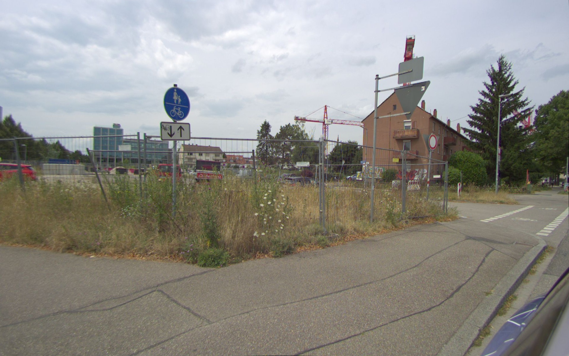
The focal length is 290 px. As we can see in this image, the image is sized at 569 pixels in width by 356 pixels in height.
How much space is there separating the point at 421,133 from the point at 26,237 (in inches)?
1667

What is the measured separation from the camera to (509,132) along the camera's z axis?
40917mm

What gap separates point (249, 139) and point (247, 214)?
4.71 feet

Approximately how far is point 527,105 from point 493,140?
628cm

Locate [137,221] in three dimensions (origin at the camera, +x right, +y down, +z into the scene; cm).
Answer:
(-266, 84, 546)

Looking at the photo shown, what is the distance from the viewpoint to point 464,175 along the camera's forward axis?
36.4 m

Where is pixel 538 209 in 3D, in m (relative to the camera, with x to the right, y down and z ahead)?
(13.42, 1.74, 15.28)

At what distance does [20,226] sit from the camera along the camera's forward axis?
17.4 ft

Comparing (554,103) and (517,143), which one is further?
(554,103)

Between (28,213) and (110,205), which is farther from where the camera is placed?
(110,205)

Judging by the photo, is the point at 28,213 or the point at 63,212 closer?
the point at 28,213

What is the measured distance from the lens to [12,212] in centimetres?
536

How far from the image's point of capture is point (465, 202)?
1878cm

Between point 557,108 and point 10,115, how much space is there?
118396 millimetres

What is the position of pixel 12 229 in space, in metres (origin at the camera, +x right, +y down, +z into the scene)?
(-4.88, 0.96, 5.34)

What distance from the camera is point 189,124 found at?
5691 mm

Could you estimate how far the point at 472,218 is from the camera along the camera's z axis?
10.6m

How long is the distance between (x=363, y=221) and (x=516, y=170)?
45047 mm

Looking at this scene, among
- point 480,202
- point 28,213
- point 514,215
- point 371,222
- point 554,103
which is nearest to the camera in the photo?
point 28,213

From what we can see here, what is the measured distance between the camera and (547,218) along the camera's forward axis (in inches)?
457

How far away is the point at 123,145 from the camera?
574cm

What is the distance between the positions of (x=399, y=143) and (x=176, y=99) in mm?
40803

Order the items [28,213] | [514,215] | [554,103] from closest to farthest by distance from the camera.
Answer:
[28,213]
[514,215]
[554,103]
